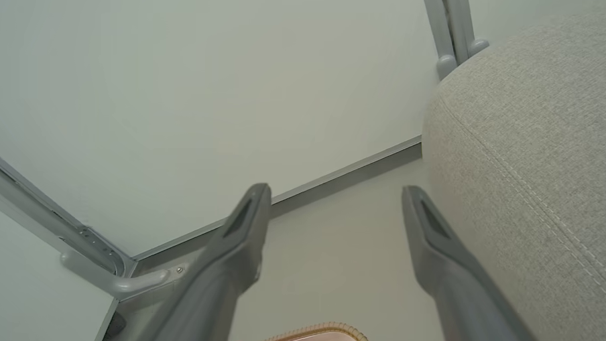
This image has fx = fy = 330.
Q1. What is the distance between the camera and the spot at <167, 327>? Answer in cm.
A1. around 6.3 centimeters

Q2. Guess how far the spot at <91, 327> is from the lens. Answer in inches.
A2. around 29.9 inches

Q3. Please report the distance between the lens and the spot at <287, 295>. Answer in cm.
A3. around 70.3 centimeters

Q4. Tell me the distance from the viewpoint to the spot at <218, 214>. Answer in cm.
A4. around 88.2 centimeters

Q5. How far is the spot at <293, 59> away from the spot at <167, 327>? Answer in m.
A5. around 0.653 meters

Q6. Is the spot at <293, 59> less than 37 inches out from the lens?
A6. yep

